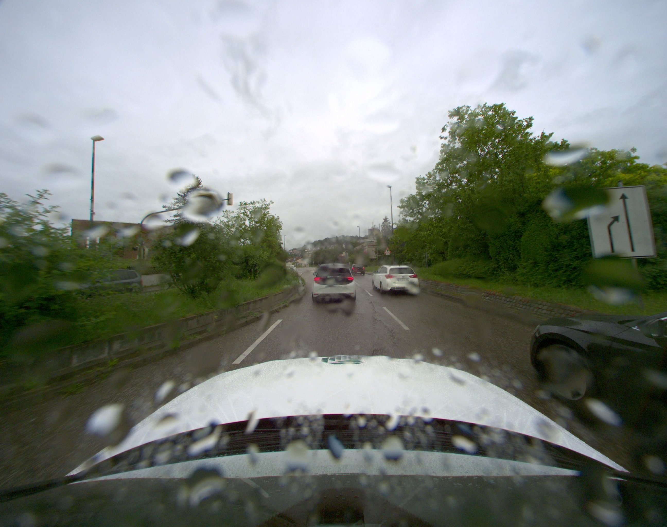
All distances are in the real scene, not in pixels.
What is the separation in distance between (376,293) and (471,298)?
4.56 m

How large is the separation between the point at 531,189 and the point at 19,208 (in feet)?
45.5

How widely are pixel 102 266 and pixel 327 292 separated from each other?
6340mm

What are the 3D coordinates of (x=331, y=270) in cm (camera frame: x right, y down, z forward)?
(-27, 31, 945)

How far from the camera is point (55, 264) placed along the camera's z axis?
3.67 meters

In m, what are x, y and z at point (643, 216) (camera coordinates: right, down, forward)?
(6.75, -1.01, 5.52)

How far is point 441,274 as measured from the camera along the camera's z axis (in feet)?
55.8

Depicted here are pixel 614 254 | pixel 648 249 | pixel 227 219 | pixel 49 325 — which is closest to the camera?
pixel 49 325

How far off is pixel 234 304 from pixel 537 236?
34.4 ft

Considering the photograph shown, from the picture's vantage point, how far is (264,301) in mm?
8204

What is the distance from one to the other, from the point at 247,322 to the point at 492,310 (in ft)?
24.0

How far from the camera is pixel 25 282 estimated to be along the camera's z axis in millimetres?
3282

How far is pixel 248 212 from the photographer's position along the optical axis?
52.7m

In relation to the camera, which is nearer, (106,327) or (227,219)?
(106,327)

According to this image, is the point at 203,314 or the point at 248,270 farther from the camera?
the point at 248,270

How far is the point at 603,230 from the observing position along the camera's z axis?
220 inches

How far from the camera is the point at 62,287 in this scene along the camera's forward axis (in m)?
3.29

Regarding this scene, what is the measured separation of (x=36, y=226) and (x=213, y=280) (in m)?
3.66

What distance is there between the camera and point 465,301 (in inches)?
375

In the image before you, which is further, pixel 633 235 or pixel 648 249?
pixel 648 249

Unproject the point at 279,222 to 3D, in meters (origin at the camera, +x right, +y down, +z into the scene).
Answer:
(-14.12, -9.36, 59.52)

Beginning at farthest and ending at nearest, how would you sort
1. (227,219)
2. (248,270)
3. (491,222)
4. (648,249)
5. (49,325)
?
(227,219)
(248,270)
(491,222)
(648,249)
(49,325)

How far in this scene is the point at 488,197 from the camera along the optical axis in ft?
40.3
